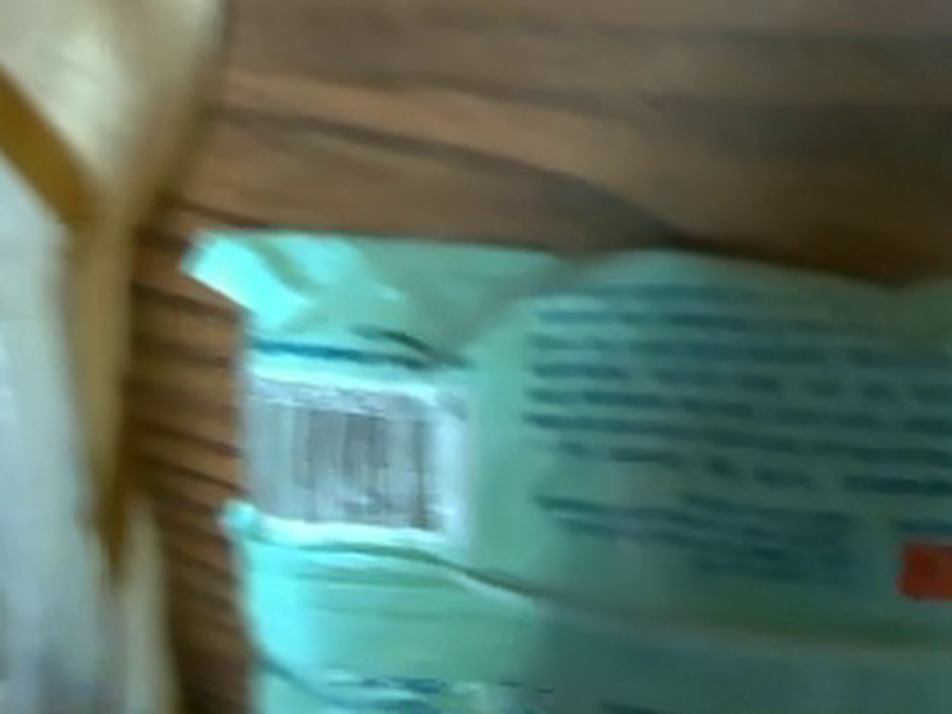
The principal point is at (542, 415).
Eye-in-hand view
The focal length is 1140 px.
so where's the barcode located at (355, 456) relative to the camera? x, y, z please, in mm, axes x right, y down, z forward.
[-22, 5, 132]

